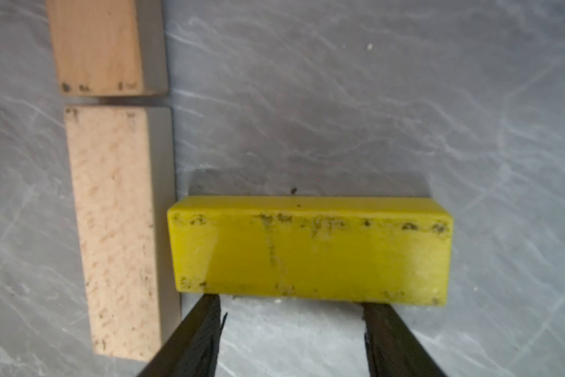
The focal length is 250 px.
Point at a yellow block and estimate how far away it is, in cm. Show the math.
Position in the image: (356, 249)
Opposite edges: (170, 239), (450, 252)
Apparent size = sqrt((450 - 170)**2 + (252 - 239)**2) = 280 px
Real size ~ 8.8 cm
Depth = focal length * real size / apparent size = 250 * 8.8 / 280 = 7.9 cm
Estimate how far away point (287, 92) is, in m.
0.09
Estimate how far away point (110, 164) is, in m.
0.09
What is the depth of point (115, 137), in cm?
8.5
